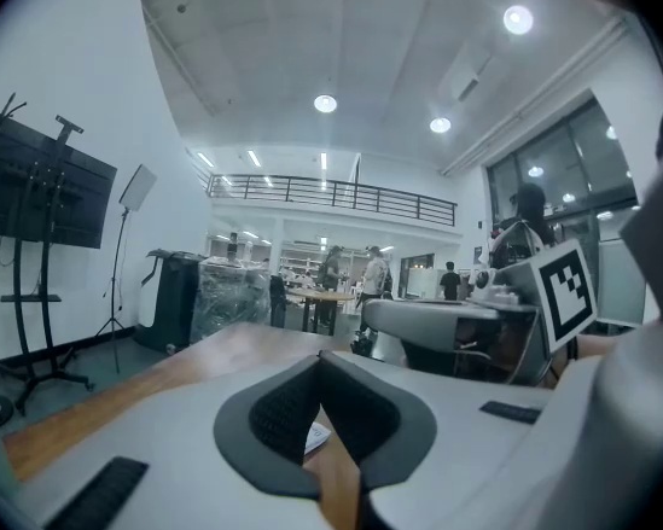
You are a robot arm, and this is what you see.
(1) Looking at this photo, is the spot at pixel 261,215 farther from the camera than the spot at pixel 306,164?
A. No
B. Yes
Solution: A.
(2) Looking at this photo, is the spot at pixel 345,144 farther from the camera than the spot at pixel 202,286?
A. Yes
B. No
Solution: A.
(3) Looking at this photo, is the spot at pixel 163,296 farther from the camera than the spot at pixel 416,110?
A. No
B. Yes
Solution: A.
